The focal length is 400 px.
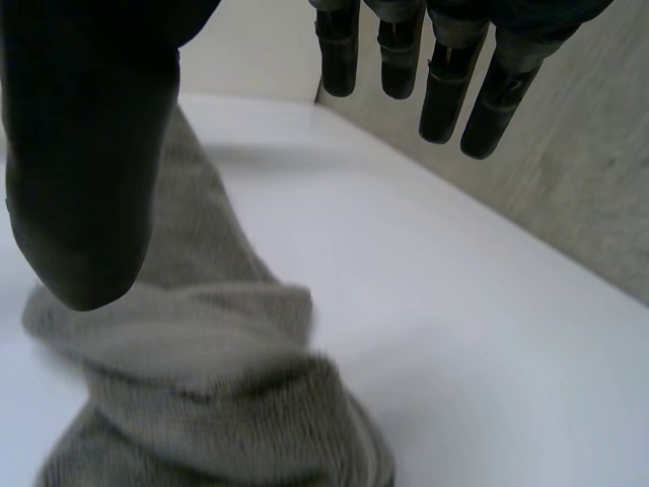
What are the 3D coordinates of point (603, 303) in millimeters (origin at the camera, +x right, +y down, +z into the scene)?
(380, 86, 532)

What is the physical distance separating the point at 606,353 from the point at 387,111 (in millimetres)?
618

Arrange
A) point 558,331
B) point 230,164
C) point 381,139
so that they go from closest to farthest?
point 558,331, point 230,164, point 381,139

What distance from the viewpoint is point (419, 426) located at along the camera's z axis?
307mm

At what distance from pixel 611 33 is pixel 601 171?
188mm

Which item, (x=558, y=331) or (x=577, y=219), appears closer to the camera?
(x=558, y=331)

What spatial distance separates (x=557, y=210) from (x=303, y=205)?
408 millimetres

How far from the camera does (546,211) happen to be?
0.65 metres

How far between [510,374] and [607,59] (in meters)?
0.48

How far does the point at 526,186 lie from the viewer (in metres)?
0.66

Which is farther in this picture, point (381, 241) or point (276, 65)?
point (276, 65)

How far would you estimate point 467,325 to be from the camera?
1.376ft

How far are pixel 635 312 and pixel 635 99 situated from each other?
0.947ft

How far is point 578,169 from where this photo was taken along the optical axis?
0.60 m

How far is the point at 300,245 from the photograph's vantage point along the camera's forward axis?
0.47m

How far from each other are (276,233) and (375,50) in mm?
590

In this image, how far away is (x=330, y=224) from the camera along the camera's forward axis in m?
0.53

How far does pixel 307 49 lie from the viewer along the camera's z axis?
93.3 cm

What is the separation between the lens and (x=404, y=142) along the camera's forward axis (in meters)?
0.85

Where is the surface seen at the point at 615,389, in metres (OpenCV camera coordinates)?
(0.293, 0.148, 0.394)

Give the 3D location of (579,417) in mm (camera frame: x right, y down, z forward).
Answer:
(230, 158, 352)

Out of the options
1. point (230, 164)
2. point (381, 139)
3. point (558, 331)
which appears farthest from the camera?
point (381, 139)

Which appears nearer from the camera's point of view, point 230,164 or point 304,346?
point 304,346
